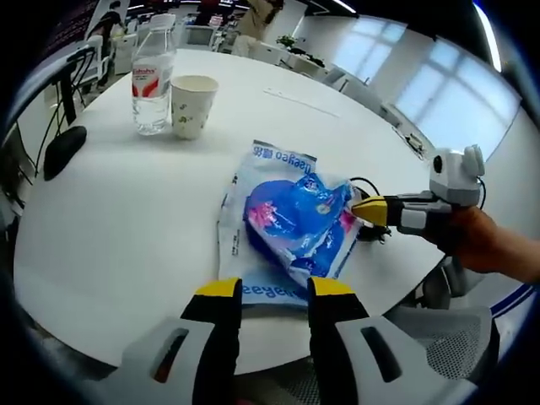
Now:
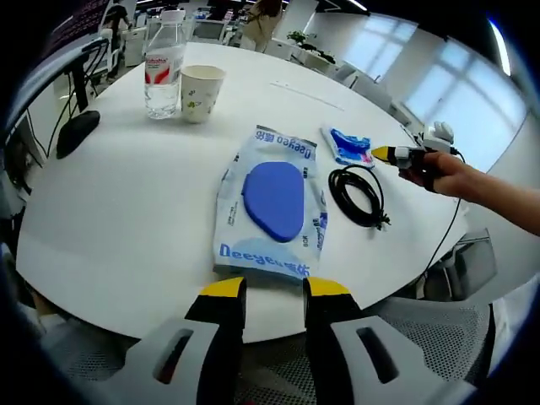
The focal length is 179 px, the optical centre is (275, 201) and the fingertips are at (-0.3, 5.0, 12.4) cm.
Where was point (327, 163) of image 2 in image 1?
[328, 177]
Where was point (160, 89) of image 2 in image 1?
[149, 102]
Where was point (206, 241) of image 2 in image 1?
[209, 273]
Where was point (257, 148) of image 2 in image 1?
[256, 167]
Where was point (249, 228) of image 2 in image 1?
[254, 257]
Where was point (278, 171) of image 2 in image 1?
[278, 191]
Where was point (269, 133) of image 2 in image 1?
[267, 149]
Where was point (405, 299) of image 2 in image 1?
[407, 308]
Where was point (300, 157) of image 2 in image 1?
[301, 173]
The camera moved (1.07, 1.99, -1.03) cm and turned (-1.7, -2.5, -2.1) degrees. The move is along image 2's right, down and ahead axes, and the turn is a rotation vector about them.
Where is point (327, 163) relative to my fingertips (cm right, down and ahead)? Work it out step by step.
Same point in image 1: (328, 177)
Lens distortion: too large to triangulate
Depth ≈ 29.8 cm
Right of the camera ≈ 9.1 cm
Down from the camera ≈ -6.7 cm
Offset = (right, down, depth) − fingertips = (9.1, -6.7, 29.8) − (-0.3, 5.0, 12.4) = (9.4, -11.7, 17.4) cm
Between the fingers? no
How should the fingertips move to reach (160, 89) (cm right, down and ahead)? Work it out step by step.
Same point in image 1: (149, 102)
Lens distortion: too large to triangulate
Depth ≈ 17.2 cm
Right of the camera ≈ -15.9 cm
Down from the camera ≈ -15.6 cm
Offset = (right, down, depth) − fingertips = (-15.9, -15.6, 17.2) − (-0.3, 5.0, 12.4) = (-15.6, -20.6, 4.8) cm
Between the fingers? no
